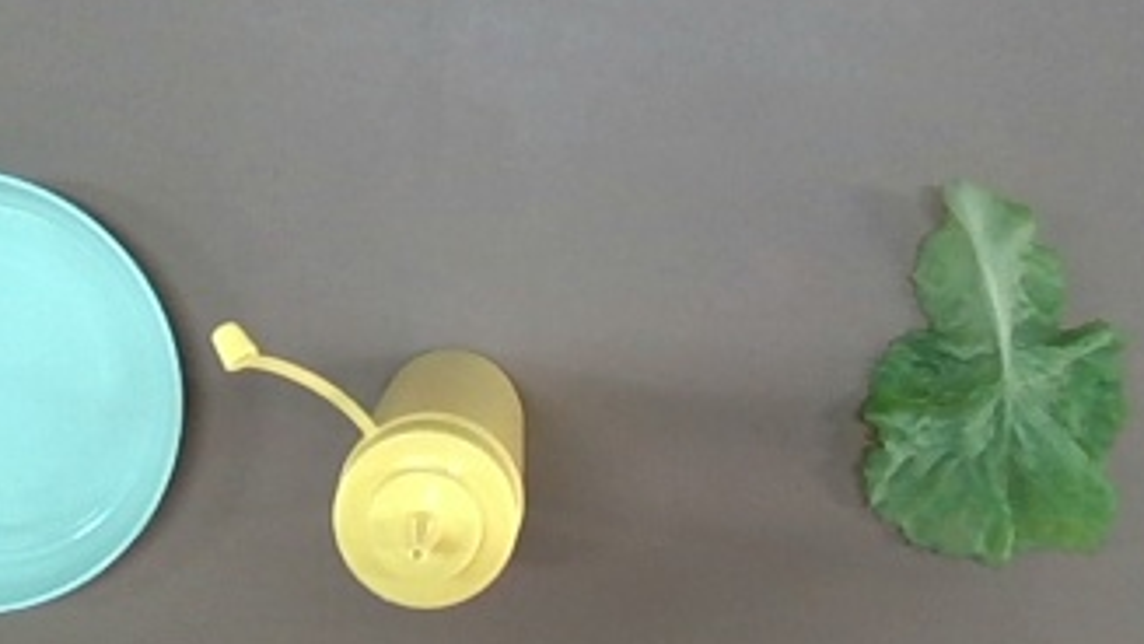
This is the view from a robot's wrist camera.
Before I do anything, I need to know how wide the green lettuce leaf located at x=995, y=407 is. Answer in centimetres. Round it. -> Around 11 cm across.
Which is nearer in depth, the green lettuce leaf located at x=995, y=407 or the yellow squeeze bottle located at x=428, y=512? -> The yellow squeeze bottle is closer.
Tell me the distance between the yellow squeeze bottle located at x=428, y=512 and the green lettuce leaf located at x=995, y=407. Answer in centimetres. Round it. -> Roughly 28 cm.
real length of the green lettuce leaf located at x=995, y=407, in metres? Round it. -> It comes to about 0.16 m.
